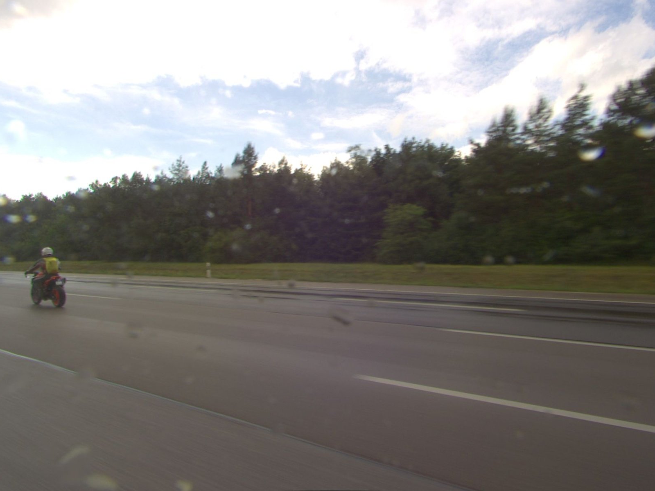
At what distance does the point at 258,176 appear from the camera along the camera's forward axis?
4236 centimetres

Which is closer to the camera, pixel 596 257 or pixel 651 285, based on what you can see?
pixel 651 285

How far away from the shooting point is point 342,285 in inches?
777

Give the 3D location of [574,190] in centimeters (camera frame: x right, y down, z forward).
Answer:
(1636, -347, 2652)

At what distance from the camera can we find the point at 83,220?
56616mm

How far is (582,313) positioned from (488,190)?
896 inches

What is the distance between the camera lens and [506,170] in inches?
1147

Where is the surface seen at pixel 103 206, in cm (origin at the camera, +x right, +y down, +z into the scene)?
(-3098, -514, 5583)

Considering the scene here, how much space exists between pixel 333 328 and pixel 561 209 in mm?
24553

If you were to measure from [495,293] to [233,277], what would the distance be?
17.1m

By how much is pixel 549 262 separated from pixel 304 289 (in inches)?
675

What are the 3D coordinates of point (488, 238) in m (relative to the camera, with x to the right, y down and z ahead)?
(11.66, -0.48, 28.96)

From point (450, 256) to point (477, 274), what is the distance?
7032mm

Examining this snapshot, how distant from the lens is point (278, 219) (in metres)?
45.9

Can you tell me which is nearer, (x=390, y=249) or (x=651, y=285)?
(x=651, y=285)

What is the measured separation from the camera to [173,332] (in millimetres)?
7738

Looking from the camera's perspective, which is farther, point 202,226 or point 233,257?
point 202,226

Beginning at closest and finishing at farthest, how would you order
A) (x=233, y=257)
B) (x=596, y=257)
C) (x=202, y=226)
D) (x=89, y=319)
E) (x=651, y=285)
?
(x=89, y=319) < (x=651, y=285) < (x=596, y=257) < (x=233, y=257) < (x=202, y=226)

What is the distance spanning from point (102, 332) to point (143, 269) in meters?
35.0

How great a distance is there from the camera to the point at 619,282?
62.3 ft

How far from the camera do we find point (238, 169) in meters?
41.8

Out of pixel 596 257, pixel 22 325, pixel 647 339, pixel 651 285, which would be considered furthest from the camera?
pixel 596 257

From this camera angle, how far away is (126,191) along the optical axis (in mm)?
49943
